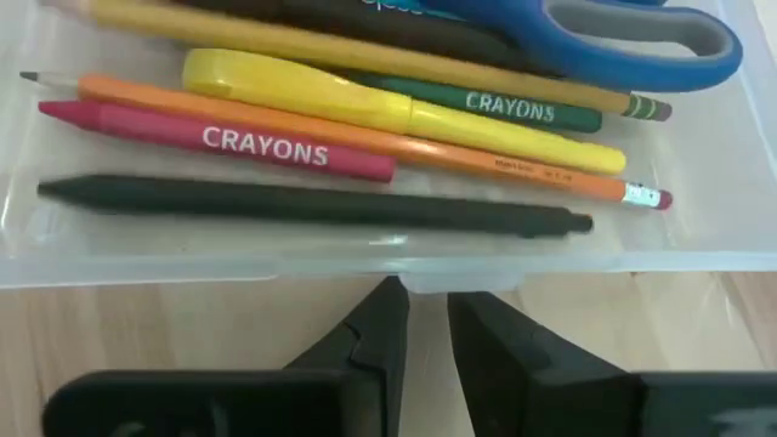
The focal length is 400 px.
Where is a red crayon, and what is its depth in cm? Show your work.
Position in the image: (287, 149)
Edge pixels: (39, 108), (395, 167)
Size in pixels = √((395 − 39)² + (167 − 108)²) = 361 px
Real size ≈ 8.5 cm
Depth = focal length × real size / size in pixels = 400 × 8.5 / 361 = 9.4 cm
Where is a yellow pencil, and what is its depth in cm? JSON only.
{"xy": [203, 28], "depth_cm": 9.6}
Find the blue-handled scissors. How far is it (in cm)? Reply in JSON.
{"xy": [546, 23], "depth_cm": 10.0}
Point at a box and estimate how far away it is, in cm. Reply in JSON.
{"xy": [699, 155], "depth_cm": 14.4}
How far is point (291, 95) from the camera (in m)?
0.097
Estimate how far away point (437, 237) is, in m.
0.109
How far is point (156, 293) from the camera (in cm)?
9.5
